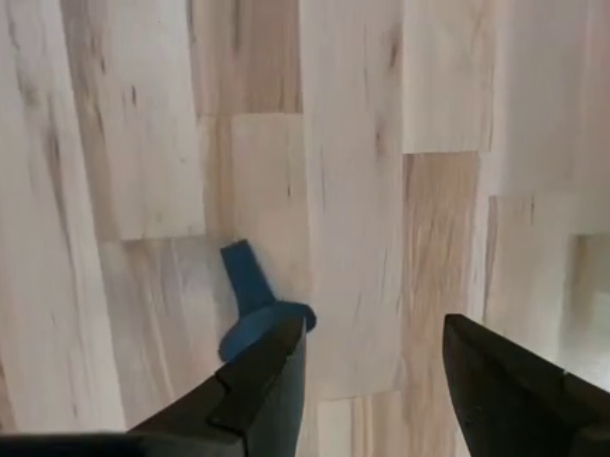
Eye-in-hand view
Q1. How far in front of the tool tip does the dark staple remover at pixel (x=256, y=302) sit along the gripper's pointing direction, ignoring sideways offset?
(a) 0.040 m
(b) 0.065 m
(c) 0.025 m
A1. b

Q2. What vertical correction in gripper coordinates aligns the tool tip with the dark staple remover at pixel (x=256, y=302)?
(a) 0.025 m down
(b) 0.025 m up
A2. a

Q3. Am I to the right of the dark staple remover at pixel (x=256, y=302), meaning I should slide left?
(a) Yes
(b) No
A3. a

